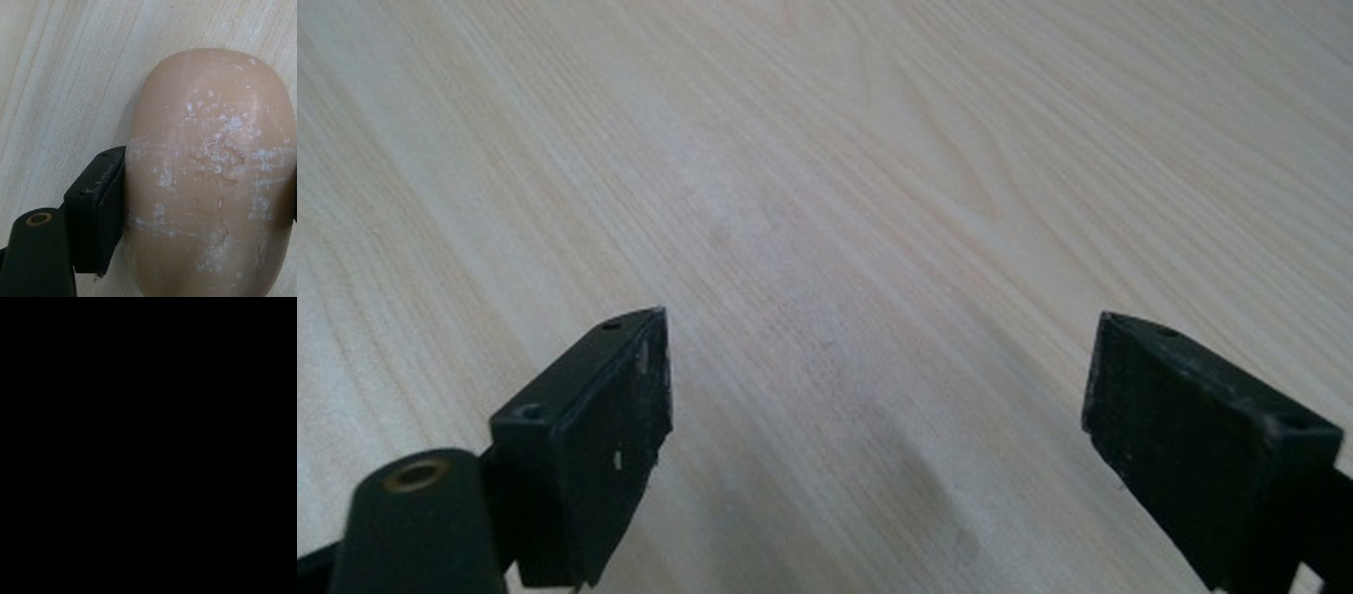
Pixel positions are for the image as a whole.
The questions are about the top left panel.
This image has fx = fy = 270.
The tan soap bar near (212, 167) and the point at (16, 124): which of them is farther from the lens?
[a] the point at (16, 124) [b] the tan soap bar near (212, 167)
[a] the point at (16, 124)
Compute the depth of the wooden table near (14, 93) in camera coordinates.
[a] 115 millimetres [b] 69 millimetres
[a] 115 millimetres
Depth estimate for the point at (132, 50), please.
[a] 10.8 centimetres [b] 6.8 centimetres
[a] 10.8 centimetres
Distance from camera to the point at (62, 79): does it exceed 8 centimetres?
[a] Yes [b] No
[a] Yes
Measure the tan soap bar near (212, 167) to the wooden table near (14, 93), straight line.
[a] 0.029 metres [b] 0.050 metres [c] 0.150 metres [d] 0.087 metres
[d] 0.087 metres
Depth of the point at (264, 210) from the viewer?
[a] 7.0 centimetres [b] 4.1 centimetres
[a] 7.0 centimetres
